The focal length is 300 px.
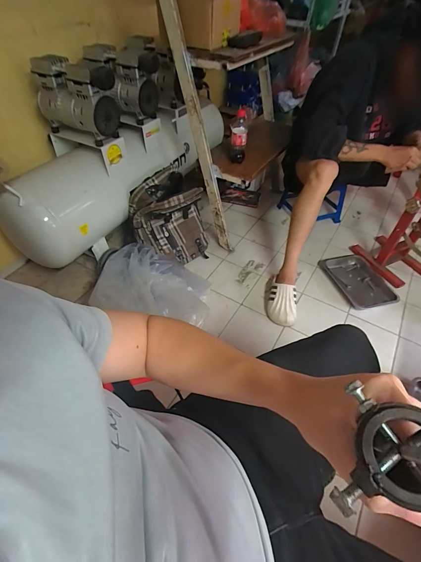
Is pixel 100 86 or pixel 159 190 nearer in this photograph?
pixel 100 86

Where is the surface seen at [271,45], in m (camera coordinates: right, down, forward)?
(0.203, -0.788, 0.991)

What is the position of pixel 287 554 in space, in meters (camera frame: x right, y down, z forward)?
(0.081, 0.288, 0.312)

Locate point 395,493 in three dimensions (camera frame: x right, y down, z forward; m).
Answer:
(0.094, 0.108, 0.151)

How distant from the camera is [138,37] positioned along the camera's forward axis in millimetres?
993

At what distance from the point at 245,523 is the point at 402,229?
124.6 centimetres

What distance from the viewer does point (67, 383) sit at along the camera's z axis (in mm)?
220

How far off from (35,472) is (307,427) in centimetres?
19.0

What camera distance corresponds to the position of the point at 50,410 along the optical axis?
203 mm

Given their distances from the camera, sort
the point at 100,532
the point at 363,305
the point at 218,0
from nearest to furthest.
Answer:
the point at 100,532 → the point at 218,0 → the point at 363,305

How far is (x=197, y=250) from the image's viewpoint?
1.325 m

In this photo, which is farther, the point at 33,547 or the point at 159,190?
the point at 159,190

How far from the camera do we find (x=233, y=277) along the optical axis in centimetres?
130.5

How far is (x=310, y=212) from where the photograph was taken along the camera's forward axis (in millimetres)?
1092

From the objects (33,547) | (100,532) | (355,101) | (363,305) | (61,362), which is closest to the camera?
(33,547)

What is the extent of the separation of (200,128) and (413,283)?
1.110m

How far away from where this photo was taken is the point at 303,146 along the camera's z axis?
45.62 inches

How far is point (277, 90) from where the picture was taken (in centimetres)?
201.7

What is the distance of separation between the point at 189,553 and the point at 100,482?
11.8cm

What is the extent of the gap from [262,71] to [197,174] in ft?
1.693

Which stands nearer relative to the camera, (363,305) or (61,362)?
(61,362)

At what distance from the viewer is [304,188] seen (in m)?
1.082

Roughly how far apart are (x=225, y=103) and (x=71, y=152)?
1382 millimetres
